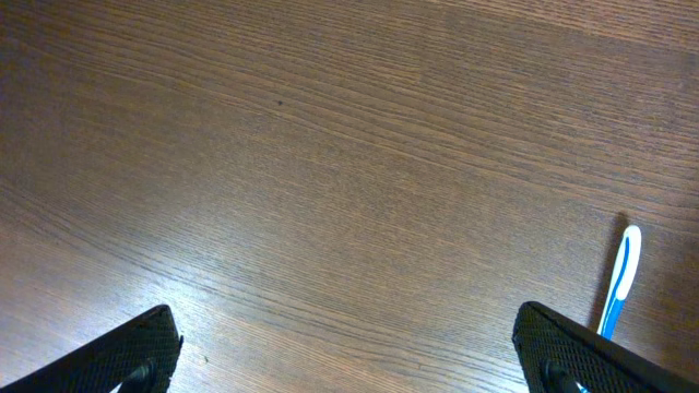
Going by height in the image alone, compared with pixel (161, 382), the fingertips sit higher.
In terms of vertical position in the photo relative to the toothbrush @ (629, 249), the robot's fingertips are further down.
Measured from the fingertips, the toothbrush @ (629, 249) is 22.9 cm away.
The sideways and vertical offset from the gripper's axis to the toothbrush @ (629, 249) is 18.4 cm to the right and 6.0 cm down.
